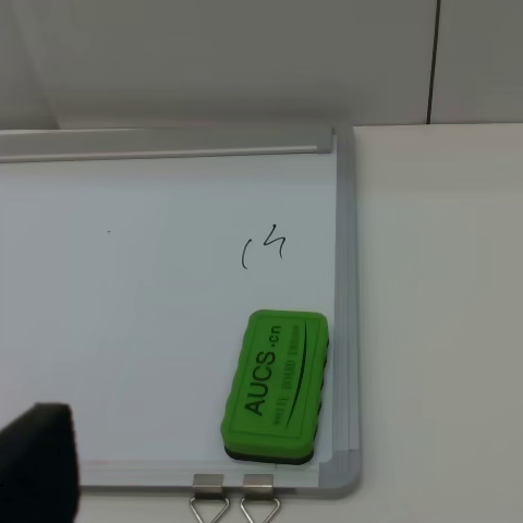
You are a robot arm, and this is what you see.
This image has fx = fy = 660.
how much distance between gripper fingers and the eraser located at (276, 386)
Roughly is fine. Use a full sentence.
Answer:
The gap between the jaw tips and the eraser located at (276, 386) is about 303 millimetres.
